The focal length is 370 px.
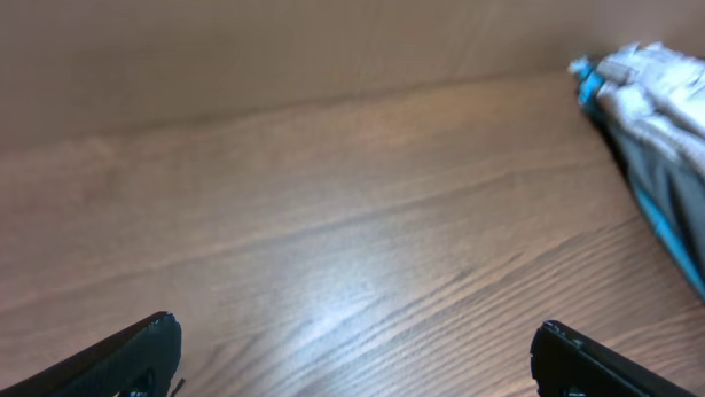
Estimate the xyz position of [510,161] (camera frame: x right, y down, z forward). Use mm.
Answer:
(211, -49, 491)

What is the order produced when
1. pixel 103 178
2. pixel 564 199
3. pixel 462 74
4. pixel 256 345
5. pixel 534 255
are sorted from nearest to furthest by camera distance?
pixel 256 345 → pixel 103 178 → pixel 534 255 → pixel 564 199 → pixel 462 74

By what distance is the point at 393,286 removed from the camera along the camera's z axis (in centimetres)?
39.2

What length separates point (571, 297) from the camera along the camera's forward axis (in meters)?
0.420

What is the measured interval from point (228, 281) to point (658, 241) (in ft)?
1.751

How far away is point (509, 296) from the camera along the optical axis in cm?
40.8

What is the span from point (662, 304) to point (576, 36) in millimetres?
372

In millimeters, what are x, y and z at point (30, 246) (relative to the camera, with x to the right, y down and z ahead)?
(-303, 45, 352)

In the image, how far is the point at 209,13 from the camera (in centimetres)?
31.2

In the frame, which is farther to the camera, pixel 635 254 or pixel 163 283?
pixel 635 254

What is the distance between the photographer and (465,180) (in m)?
0.465

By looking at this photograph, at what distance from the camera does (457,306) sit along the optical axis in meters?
0.394

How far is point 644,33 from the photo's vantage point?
1.884 feet

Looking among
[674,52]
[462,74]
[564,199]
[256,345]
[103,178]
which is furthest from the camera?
[674,52]

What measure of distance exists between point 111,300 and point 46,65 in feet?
0.683

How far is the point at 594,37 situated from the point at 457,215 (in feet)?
1.167

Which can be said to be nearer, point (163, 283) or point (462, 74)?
point (163, 283)

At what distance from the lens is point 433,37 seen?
42.7 cm

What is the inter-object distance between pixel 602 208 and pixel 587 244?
0.214 ft

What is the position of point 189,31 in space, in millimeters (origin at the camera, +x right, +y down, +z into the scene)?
(-139, -143, 321)

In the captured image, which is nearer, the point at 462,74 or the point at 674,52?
the point at 462,74

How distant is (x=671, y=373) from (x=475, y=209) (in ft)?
0.908

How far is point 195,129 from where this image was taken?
43.3 centimetres
